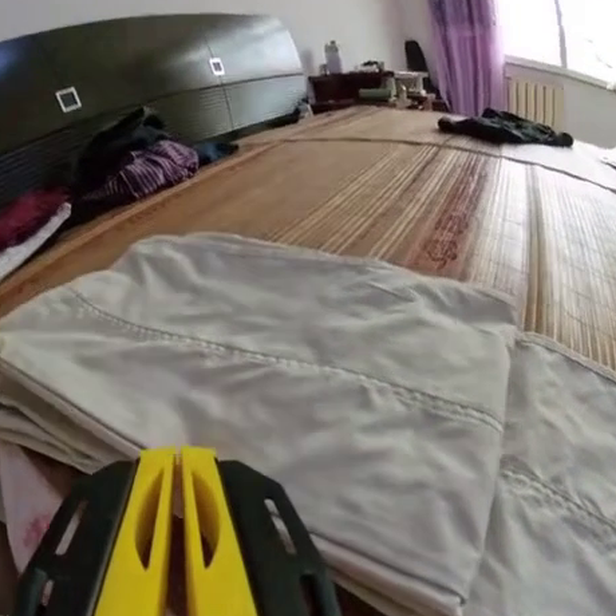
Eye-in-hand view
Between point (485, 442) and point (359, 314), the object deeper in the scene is point (359, 314).
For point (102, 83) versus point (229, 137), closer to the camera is point (102, 83).
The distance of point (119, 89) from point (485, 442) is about 1519mm.
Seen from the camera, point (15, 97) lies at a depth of 884mm.
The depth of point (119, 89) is 1192mm.
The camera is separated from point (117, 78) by 1177mm.
